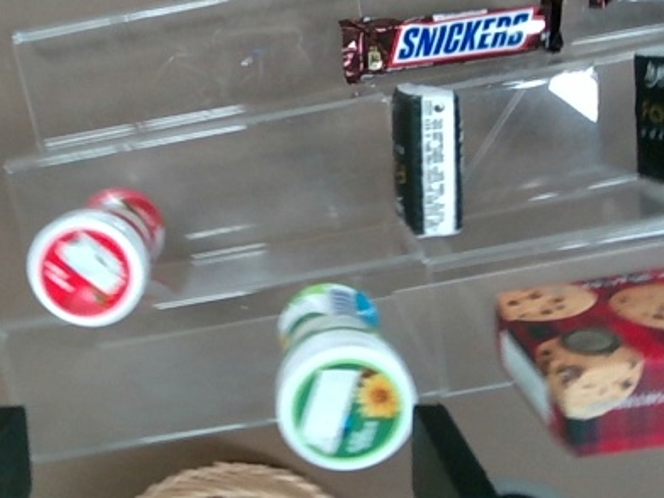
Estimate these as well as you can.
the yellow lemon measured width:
not visible
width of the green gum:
0.05 meters
